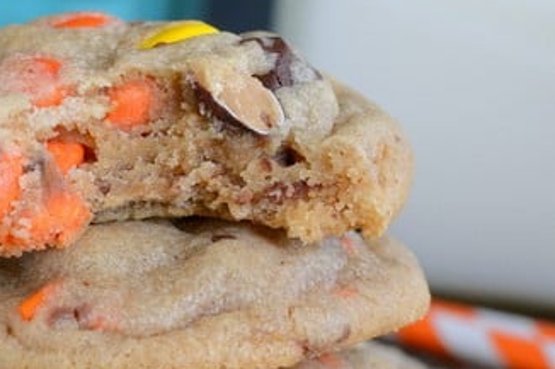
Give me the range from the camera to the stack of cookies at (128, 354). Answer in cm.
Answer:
31.3
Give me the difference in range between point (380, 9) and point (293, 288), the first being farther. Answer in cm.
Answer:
16.0
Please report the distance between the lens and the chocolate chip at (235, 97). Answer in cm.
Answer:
32.0
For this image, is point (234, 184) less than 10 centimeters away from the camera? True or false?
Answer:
False
